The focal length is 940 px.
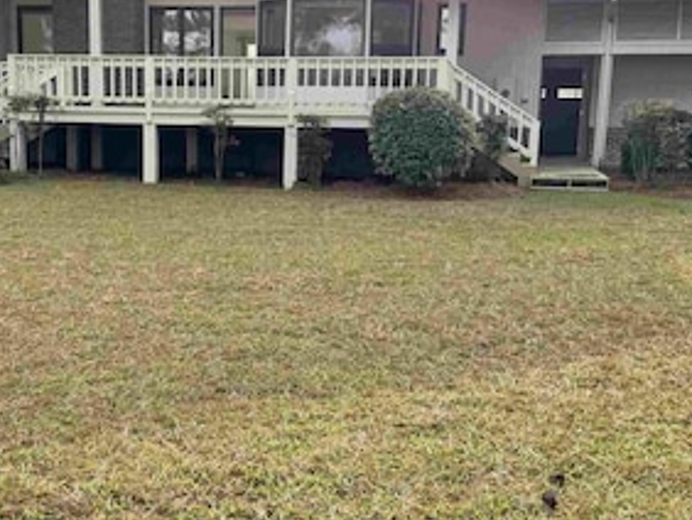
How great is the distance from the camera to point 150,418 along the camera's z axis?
14.5 ft

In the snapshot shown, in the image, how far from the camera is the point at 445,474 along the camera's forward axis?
3.90 metres

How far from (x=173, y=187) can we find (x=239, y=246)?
6027 millimetres

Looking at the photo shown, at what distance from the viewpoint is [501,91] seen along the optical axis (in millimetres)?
20515

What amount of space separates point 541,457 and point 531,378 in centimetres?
121

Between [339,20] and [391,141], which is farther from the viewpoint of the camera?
[339,20]

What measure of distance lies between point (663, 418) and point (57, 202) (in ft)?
32.2

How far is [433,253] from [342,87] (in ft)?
23.0

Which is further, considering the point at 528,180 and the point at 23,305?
the point at 528,180

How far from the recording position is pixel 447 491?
12.2 feet

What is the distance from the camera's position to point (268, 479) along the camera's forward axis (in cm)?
378

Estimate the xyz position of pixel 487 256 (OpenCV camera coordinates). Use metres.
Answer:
(1.34, -0.02, 9.26)

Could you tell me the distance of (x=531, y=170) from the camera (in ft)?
52.8

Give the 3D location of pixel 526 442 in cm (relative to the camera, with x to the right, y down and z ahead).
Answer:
(81, 83, 430)

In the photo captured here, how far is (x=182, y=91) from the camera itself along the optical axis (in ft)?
52.5

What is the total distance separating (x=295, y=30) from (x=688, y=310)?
12.1 m

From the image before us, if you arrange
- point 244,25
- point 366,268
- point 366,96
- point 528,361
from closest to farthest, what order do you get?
point 528,361, point 366,268, point 366,96, point 244,25

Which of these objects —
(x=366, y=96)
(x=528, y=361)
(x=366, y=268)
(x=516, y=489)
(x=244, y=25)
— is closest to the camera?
(x=516, y=489)

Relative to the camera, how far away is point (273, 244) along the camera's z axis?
9.67m

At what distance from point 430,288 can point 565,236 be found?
11.8 feet

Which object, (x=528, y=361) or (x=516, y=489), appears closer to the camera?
(x=516, y=489)

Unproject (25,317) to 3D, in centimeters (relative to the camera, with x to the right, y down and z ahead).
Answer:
(-219, 39, 621)

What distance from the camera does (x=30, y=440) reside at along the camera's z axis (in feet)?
13.4
